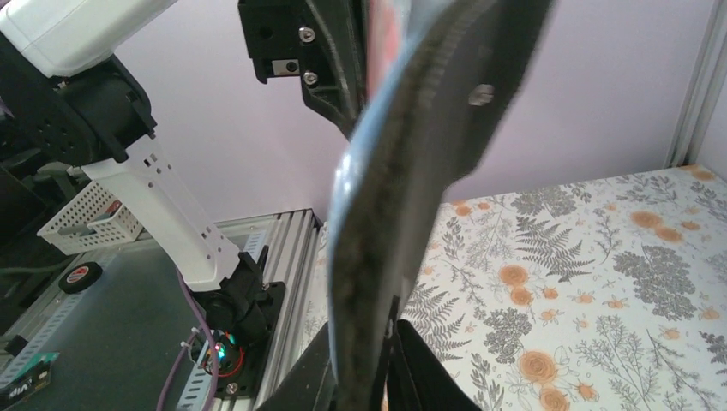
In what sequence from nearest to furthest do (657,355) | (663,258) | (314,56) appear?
(314,56)
(657,355)
(663,258)

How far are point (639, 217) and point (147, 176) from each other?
69.8 centimetres

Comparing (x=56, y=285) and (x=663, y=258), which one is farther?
(x=56, y=285)

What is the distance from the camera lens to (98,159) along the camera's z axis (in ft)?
1.128

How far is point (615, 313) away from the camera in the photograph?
0.472 meters

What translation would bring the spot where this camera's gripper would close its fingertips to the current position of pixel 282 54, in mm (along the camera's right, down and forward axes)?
(-43, -110, 86)

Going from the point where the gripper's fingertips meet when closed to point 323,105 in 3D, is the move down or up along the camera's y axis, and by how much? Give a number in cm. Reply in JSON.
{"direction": "up", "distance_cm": 8.1}

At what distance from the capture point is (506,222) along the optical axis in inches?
25.46

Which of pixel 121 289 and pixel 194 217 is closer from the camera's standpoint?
pixel 194 217

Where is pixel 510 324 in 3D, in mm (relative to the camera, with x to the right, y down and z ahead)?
(196, 155, 494)

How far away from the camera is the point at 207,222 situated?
0.443 m

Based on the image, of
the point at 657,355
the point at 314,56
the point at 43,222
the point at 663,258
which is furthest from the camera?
the point at 43,222

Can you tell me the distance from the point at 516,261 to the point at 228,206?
606 millimetres

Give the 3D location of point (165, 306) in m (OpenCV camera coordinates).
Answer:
(-0.367, 0.178, 0.670)

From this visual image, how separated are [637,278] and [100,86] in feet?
2.217

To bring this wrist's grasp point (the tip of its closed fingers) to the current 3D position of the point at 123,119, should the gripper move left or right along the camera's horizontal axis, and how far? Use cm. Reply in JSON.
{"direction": "left", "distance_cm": 23.3}

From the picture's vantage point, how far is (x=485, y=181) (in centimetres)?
74.5

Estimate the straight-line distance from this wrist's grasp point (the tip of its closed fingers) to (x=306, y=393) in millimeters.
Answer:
38

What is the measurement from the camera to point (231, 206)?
0.826 meters

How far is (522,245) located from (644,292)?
17.0 centimetres

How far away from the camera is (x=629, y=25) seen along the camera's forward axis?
21.96 inches

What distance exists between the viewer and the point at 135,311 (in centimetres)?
67.8

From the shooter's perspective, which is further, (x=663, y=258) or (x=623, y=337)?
(x=663, y=258)

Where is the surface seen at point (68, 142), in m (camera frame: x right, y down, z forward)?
(-0.265, -0.059, 0.326)

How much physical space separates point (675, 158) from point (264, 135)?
77.6 cm

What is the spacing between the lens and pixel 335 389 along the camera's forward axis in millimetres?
66

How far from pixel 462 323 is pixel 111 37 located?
0.501 m
